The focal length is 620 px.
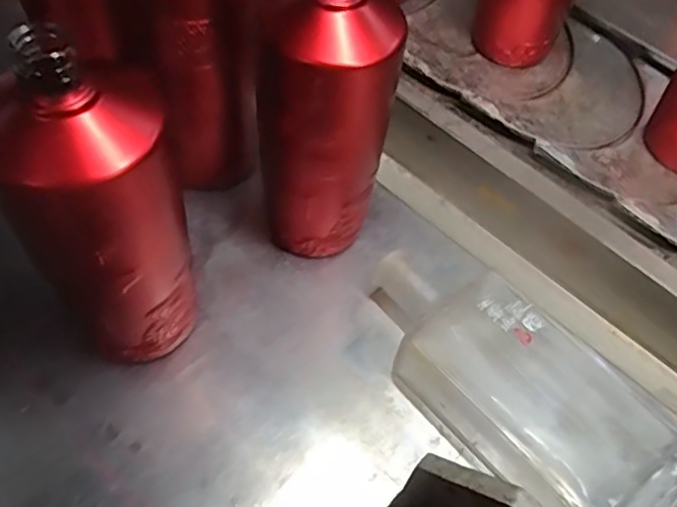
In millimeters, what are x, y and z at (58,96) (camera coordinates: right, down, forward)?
(-113, -63, 258)

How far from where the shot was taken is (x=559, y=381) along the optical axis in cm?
36.7

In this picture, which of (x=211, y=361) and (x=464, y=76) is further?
(x=464, y=76)

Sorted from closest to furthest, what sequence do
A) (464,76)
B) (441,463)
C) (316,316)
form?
(441,463) → (316,316) → (464,76)

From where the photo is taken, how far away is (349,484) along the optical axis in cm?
37.0

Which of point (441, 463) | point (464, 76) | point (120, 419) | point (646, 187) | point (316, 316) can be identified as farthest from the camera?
point (464, 76)

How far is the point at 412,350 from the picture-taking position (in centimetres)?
38.0

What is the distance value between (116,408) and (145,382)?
0.075ft

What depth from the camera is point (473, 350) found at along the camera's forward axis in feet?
1.23

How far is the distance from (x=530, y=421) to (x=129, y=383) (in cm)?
24.8

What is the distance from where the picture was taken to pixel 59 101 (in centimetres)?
25.7

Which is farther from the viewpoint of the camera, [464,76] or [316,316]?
[464,76]

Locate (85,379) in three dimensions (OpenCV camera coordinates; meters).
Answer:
(-0.158, 0.079, 0.389)

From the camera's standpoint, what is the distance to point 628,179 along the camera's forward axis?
49.0 centimetres

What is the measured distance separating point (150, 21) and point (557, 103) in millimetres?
354

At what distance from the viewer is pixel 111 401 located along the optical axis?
1.262 feet

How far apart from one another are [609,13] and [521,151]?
0.735ft

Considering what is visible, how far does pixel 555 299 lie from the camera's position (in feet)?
1.66

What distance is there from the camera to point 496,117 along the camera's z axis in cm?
51.2

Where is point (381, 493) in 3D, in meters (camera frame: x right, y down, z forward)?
(0.026, 0.146, 0.369)

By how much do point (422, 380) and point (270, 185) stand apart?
17.6 cm

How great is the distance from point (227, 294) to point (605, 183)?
1.002 feet

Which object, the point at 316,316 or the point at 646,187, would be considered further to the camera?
the point at 646,187
